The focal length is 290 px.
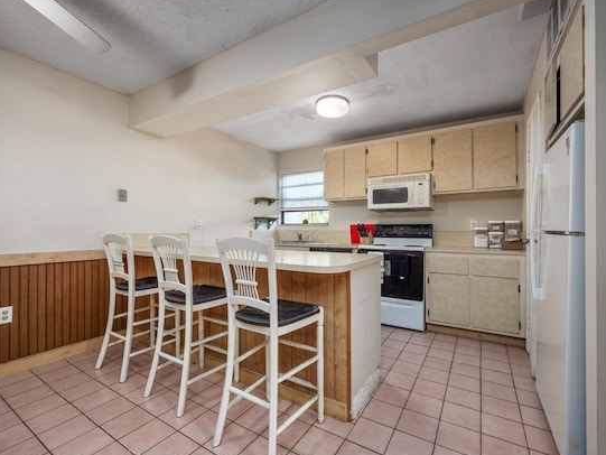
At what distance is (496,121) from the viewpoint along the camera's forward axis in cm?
302

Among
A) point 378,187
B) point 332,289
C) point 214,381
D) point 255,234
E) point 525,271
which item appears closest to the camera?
point 332,289

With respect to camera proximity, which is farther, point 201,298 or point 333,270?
point 201,298

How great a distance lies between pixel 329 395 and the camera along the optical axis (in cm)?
178

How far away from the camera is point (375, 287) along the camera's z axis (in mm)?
2056

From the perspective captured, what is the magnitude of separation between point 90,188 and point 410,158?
3.44 m

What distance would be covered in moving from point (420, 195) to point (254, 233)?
2566 mm

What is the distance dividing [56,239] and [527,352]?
4.30 meters

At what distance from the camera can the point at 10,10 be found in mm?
1952

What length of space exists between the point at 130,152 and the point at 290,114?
178 centimetres

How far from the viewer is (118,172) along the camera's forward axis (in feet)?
9.86

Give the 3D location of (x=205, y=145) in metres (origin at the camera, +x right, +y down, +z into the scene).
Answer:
(-1.26, -1.08, 3.88)

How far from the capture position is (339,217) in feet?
14.9

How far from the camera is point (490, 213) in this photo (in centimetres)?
333

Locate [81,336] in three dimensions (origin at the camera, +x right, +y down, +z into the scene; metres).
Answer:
(-2.02, 1.00, 2.78)

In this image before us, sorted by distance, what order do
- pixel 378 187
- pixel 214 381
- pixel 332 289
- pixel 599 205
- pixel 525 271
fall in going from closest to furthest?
pixel 599 205, pixel 332 289, pixel 214 381, pixel 525 271, pixel 378 187

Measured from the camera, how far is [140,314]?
123 inches

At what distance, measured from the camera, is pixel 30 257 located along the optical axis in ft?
8.15

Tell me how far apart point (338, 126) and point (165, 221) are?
2.46 meters

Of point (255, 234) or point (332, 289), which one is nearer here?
point (332, 289)

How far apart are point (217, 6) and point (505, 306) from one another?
346 cm

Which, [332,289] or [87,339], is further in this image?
[87,339]

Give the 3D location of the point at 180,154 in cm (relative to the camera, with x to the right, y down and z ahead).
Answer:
(-145, -88, 357)
